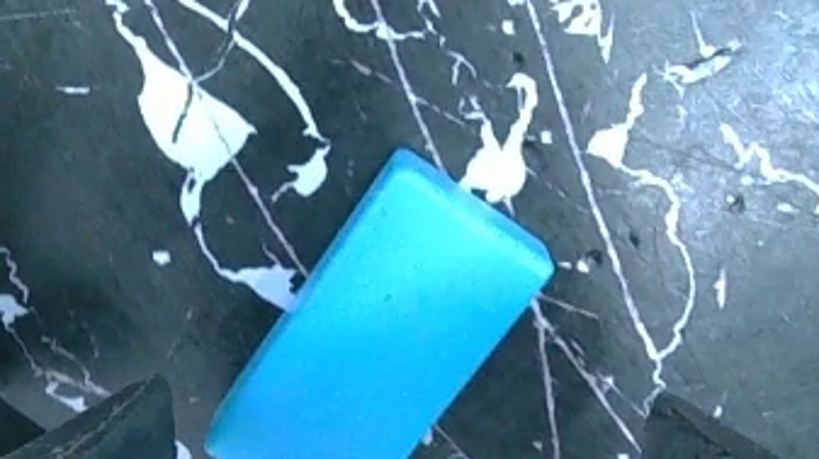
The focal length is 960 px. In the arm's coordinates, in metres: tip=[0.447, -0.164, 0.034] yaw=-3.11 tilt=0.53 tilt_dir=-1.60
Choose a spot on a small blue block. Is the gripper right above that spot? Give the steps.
Small blue block: at (428, 275)
Where the gripper would land: (403, 410)
Gap right in the picture ≈ 0.004 m
Gap up in the picture ≈ 0.023 m
Picture right, in the arm's axes = (cos(yaw), sin(yaw)) = (cos(-3.11), sin(-3.11)) = (-1.000, -0.032)
Picture up, in the arm's axes = (-sin(yaw), cos(yaw)) = (0.032, -1.000)
Move = gap right * picture right + gap up * picture up = 0.004 * (-1.000, -0.032) + 0.023 * (0.032, -1.000) = (-0.003, -0.023) m
Goal = tip + move = (0.447, -0.164) + (-0.003, -0.023) = (0.444, -0.187) m
Length of the move = sqrt((-0.003)^2 + (-0.023)^2) = 0.023 m
Lined up (within 0.02 m)? 0.023 >= 0.02, so no
